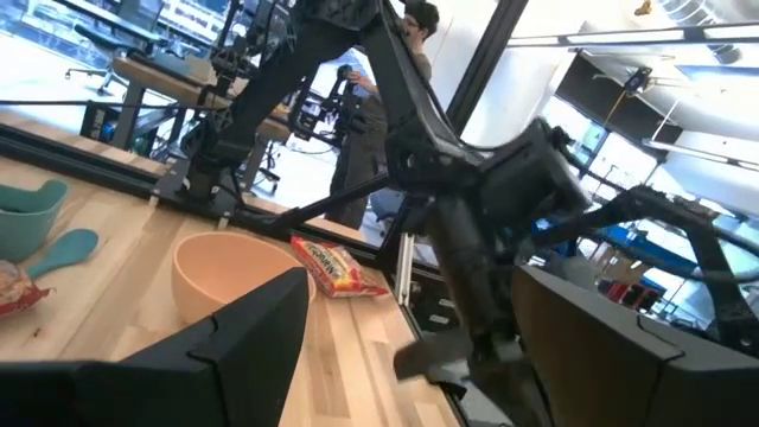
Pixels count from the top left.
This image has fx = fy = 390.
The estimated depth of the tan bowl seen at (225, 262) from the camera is 17.7 inches.
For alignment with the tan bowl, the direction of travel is left.
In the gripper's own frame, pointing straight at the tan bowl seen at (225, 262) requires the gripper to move down.
